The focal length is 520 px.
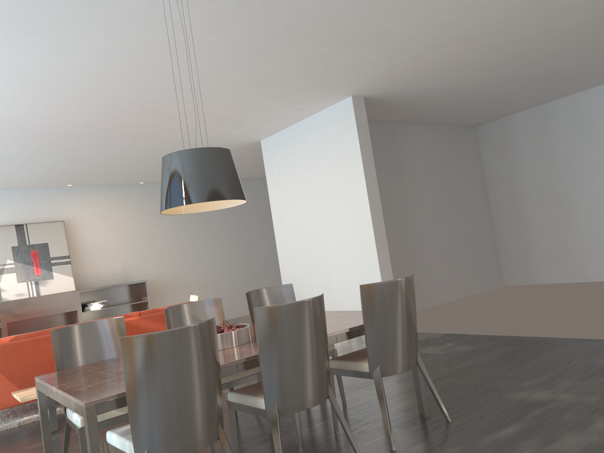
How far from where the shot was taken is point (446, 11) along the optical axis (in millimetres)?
4675

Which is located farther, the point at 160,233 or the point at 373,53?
the point at 160,233

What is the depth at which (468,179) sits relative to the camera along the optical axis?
988cm

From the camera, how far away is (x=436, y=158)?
940 cm

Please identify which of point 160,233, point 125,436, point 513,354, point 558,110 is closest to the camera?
point 125,436

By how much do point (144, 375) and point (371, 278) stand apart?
4.82m

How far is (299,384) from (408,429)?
1.00 metres

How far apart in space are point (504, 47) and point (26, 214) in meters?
8.39

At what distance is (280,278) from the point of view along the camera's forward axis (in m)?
12.7

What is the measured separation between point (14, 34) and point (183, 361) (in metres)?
3.02

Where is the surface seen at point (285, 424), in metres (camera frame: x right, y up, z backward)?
(-0.12, -1.47, -3.81)

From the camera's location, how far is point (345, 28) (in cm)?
470

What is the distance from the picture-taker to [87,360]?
3.54 m

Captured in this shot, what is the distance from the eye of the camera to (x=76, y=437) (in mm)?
4279

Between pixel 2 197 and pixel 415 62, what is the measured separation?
7.62m

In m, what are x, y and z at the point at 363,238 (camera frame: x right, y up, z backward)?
(0.81, -0.22, -6.91)

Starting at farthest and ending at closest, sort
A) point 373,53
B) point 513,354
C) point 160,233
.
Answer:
point 160,233 → point 373,53 → point 513,354

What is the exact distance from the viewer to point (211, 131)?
754 centimetres

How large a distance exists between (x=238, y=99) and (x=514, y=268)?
21.1ft

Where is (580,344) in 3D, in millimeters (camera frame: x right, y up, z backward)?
(2541, -1122, -4778)

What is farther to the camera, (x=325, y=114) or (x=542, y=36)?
(x=325, y=114)

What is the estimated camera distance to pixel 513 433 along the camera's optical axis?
3.02 metres

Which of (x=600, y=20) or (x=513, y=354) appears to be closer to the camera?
(x=513, y=354)
